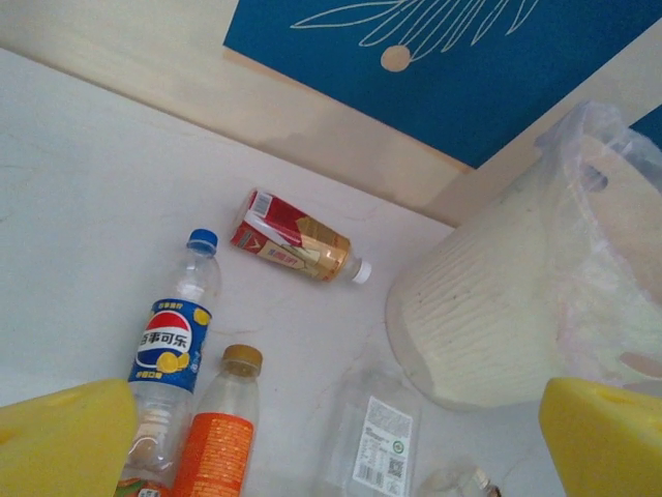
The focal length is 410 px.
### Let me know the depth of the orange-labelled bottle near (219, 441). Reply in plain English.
About 33.1 centimeters from the camera.

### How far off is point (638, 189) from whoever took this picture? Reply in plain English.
Depth: 48.9 centimeters.

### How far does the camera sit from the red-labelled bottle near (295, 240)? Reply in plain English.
47.6 centimeters or so.

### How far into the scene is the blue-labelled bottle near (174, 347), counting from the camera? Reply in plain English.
The blue-labelled bottle near (174, 347) sits about 34.9 centimeters away.

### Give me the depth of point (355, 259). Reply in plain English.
Approximately 53.3 centimeters.

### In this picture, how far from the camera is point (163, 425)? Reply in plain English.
The camera is 32.4 centimeters from point (163, 425).

